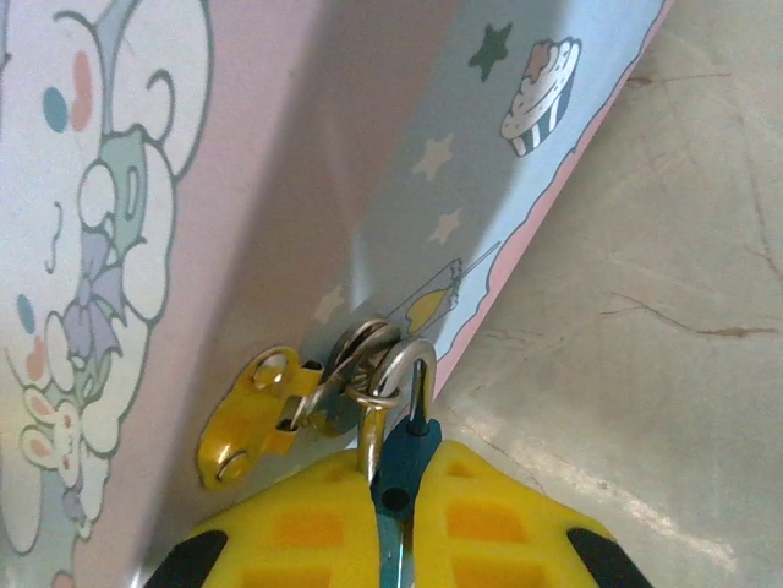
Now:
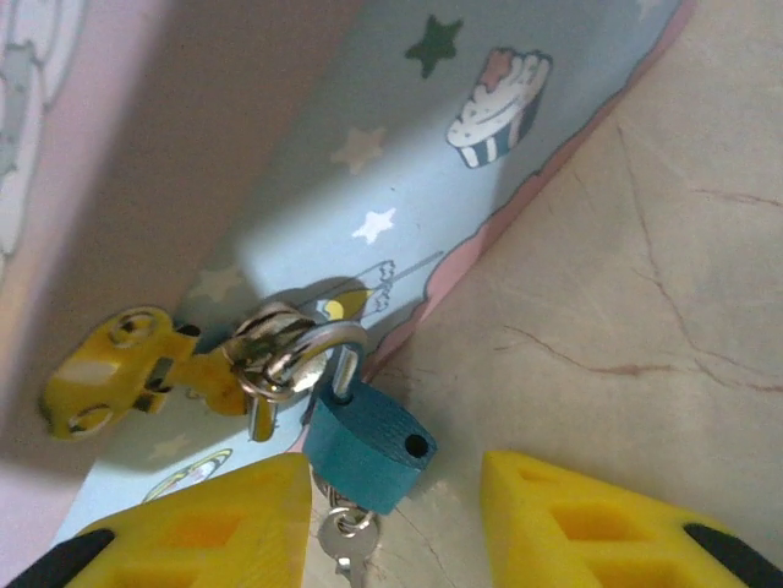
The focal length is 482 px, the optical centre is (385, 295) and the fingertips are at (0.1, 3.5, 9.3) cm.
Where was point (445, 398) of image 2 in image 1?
[551, 356]
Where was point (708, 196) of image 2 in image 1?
out of view
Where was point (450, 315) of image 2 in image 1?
[552, 283]
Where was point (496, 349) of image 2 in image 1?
[603, 313]
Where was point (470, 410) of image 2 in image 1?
[576, 367]
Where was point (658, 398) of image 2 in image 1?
[760, 355]
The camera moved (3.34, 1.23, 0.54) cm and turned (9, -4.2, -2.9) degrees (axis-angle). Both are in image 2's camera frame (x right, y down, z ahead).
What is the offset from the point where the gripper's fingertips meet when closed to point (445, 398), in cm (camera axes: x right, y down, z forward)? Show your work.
In image 1: (551, 356)
Lens distortion: small
Without the rotation = (551, 356) rotated by (-9, 4.2, 2.9) degrees = (593, 448)
Shift in x = 593 - 445 = 148 px
Pixels from centre = 593 - 385 = 208 px
Depth = (focal length × move right - pixels from centre × move ahead) / shift = (482 × 3.34 - 208 × 0.54) / 148 = (1609.88 - 112.32) / 148 = 1497.56 / 148 = 10.1 cm
Right of the camera = (x - centre x) × depth / focal length = (445 - 385) × 10.1 / 482 = 1.3 cm
Down from the camera = (y - centre y) × depth / focal length = (398 - 295) × 10.1 / 482 = 2.2 cm
From the fingertips = (right, down, depth) - fingertips = (1.3, 2.2, 10.1) - (0.1, 3.5, 9.3) = (1.2, -1.3, 0.8) cm
Between the fingers? maybe
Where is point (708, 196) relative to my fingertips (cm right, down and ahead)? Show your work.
In image 1: out of view, so can't triangulate
Estimated depth ≈ 7.4 cm
Right of the camera = (x - centre x) × depth / focal length = (708 - 385) × 7.4 / 482 = 5.0 cm
Down from the camera = (y - centre y) × depth / focal length = (196 - 295) × 7.4 / 482 = -1.5 cm
From the fingertips = (right, down, depth) - fingertips = (5.0, -1.5, 7.4) - (0.1, 3.5, 9.3) = (4.9, -5.0, -1.9) cm
Between the fingers? no
